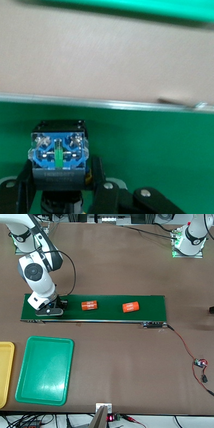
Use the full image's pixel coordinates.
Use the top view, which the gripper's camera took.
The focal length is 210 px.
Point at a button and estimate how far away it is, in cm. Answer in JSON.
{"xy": [59, 159], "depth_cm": 12.8}
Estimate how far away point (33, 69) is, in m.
0.225
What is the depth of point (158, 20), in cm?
21.9
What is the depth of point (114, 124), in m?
0.162
